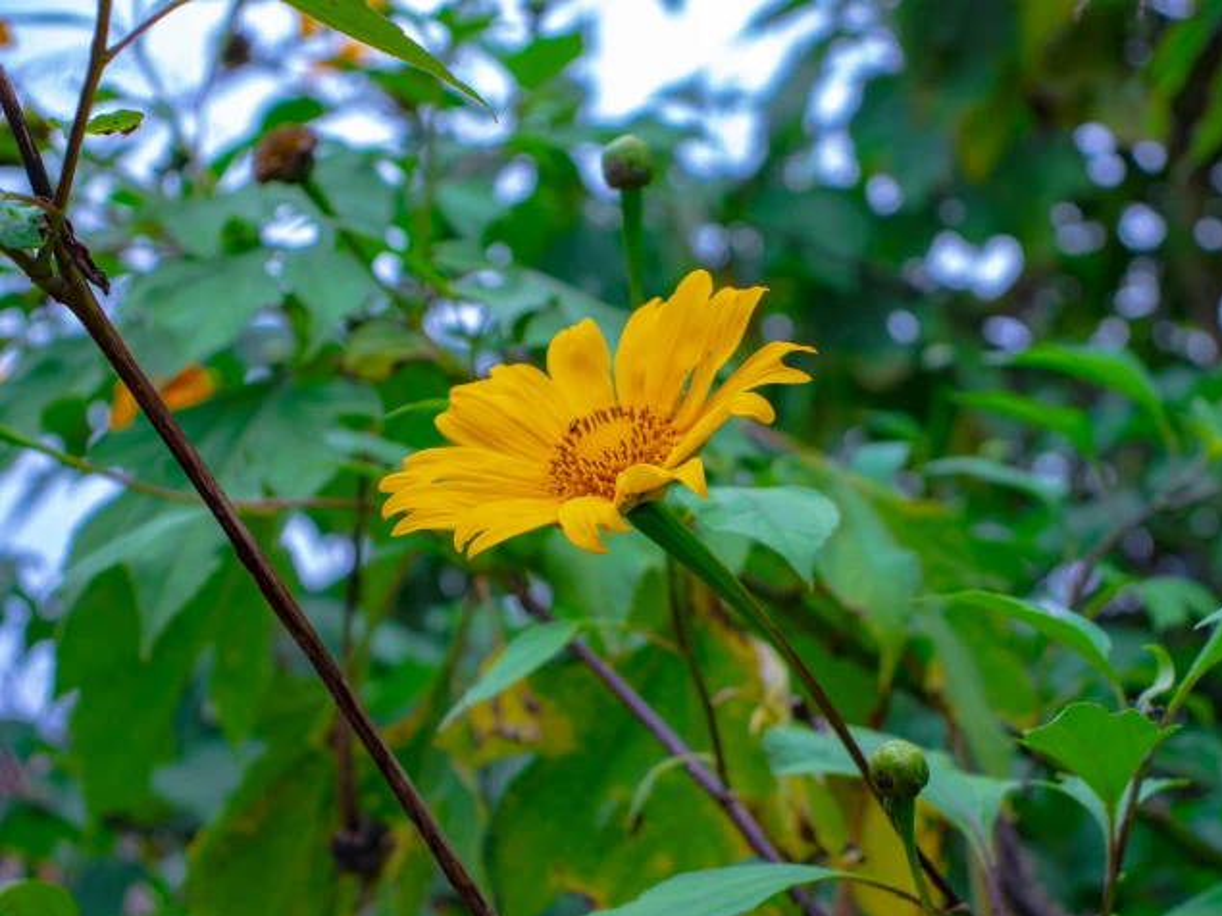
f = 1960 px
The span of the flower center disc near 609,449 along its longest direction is 3.0 cm.
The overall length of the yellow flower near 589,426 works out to 9.9 cm.
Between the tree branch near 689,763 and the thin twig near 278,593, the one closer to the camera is the thin twig.
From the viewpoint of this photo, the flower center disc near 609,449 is 43.4 cm away.
